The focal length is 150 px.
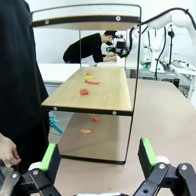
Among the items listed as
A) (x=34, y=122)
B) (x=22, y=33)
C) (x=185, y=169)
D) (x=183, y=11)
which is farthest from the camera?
(x=183, y=11)

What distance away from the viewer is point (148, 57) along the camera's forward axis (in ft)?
8.156

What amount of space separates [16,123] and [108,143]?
349 millimetres

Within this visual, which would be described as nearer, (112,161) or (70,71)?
(112,161)

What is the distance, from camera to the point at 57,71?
1.275 metres

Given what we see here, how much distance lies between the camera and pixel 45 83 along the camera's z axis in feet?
3.430

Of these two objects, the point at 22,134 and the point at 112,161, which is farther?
the point at 22,134

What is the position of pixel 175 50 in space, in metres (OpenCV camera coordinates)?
(1.869, -1.135, 3.097)

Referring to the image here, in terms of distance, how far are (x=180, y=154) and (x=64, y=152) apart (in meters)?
0.348

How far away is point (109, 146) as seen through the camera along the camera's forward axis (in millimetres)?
424

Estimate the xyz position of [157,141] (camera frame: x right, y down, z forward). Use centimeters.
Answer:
(19.4, 14.1, 44.0)

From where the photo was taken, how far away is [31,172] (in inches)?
3.41

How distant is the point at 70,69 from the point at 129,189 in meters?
1.207

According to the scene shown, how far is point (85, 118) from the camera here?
56.2 centimetres

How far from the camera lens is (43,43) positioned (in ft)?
7.344

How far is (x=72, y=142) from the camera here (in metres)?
0.431

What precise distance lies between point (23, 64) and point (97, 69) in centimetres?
29.2

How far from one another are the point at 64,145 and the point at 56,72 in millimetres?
931

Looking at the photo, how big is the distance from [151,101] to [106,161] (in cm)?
44.8

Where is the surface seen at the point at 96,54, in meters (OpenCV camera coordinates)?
(-0.015, -0.607, 2.008)

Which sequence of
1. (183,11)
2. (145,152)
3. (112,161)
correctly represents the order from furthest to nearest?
(183,11) > (112,161) > (145,152)

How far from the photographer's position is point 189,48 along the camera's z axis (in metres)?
3.039

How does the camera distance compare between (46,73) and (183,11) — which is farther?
(46,73)
